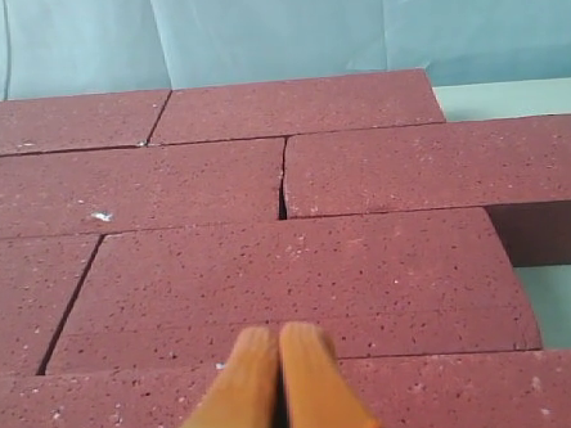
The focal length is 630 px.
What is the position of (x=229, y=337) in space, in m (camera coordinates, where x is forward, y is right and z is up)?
(0.313, -0.028, -0.061)

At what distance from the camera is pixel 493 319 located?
1.005ft

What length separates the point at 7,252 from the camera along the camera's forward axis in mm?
395

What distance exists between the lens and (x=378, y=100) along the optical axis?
529 mm

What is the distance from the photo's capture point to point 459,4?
24.88 inches

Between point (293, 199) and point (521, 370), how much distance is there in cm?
18.4

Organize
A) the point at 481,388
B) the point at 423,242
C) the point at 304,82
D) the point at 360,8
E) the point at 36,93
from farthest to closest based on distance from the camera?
the point at 36,93, the point at 360,8, the point at 304,82, the point at 423,242, the point at 481,388

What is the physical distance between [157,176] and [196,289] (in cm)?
13.9

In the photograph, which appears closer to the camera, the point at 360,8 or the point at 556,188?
the point at 556,188

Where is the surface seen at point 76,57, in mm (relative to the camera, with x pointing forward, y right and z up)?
(699, -230, 173)

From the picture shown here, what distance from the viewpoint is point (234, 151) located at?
481mm

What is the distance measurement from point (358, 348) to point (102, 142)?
309 millimetres

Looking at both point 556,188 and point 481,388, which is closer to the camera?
point 481,388

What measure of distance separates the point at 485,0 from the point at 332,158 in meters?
0.294

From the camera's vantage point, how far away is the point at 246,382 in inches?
3.64

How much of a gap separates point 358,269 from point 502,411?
0.361 ft

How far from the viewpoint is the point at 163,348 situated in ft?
1.021

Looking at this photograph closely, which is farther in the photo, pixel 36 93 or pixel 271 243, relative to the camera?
pixel 36 93

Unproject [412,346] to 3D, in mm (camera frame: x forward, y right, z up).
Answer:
(297, 59, -62)

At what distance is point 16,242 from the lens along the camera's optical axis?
404 millimetres

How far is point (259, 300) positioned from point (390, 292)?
6.9cm

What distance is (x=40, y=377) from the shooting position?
11.88 inches

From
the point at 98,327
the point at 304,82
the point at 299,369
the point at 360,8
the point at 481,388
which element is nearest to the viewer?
the point at 299,369
